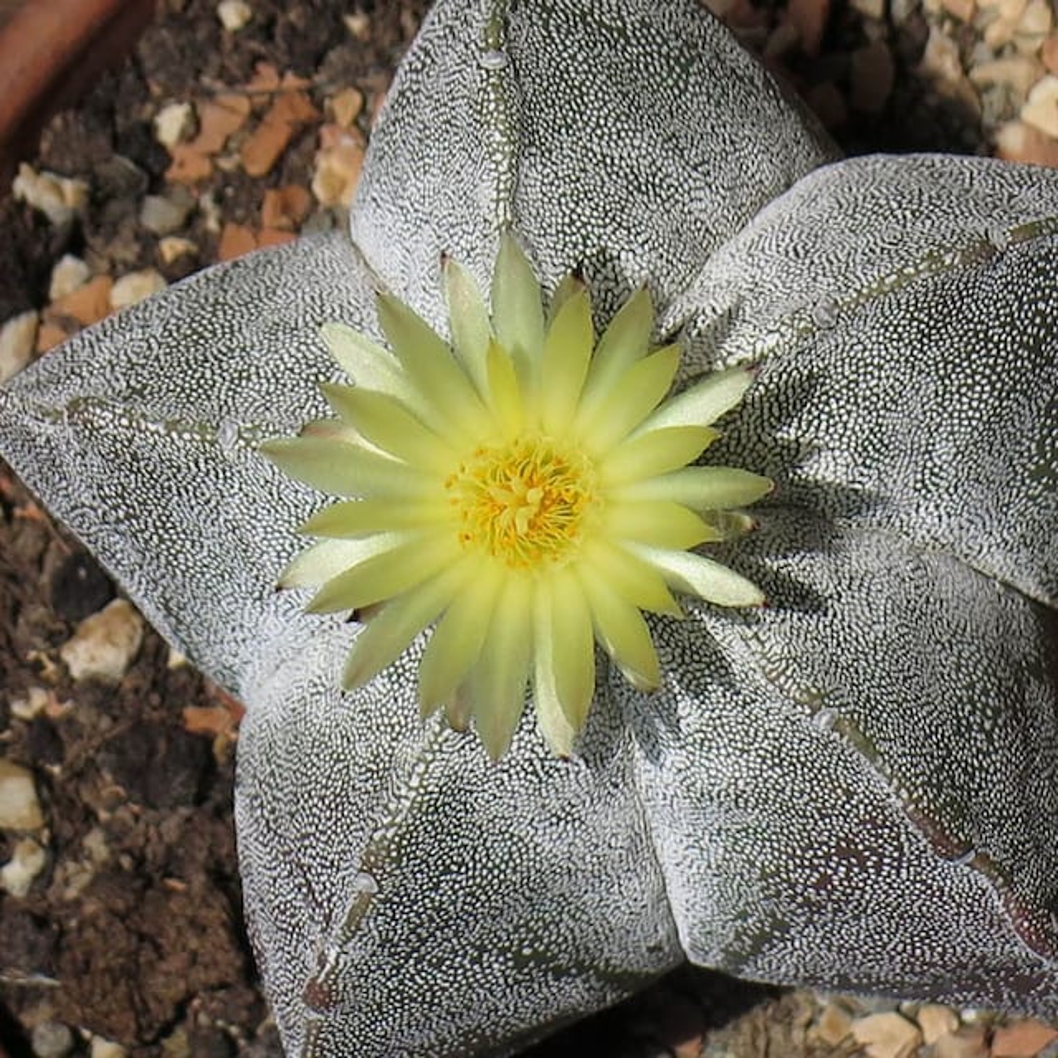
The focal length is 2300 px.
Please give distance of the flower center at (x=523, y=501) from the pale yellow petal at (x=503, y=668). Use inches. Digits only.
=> 0.7
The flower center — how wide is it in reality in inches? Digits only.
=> 0.6
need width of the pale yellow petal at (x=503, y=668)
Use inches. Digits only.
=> 0.2
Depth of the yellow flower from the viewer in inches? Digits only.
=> 8.8
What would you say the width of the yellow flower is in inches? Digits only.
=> 2.0
